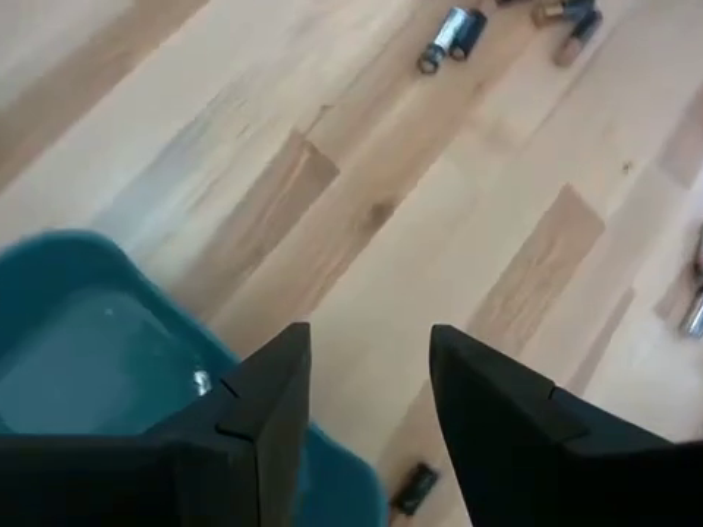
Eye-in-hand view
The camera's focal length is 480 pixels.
Query: If the image were flipped top to bottom before planning, on which side, left or right, would the silvery battery at (702, 315) appear?
Result: right
Query: If this photo were flipped top-to-bottom, would the black-and-copper cylindrical battery at (589, 24) appear to the right or left of the silvery battery at (702, 315)?
Result: left
Query: For the part of the teal bin at (78, 357) to be kept by the crop, which half of the frame should be trimmed off, right or left?
Result: right
